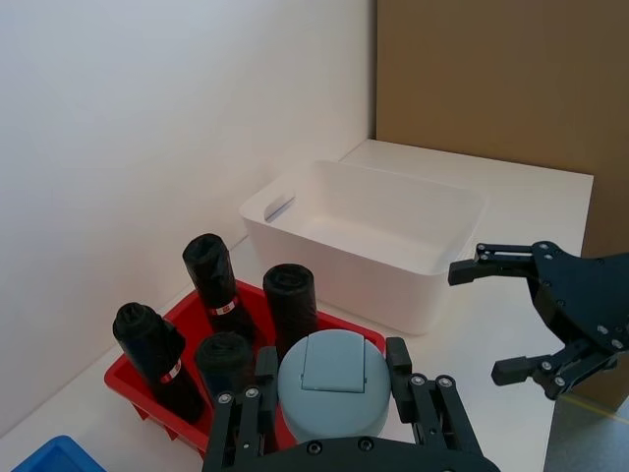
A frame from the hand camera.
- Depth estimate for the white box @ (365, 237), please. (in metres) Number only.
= 0.649
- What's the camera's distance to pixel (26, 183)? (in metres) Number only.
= 0.375
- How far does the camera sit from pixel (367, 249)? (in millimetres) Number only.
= 627
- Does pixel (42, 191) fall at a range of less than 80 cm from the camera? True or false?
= True.
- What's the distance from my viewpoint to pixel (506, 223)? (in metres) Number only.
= 0.670
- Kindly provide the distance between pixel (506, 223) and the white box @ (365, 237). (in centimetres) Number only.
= 25.1
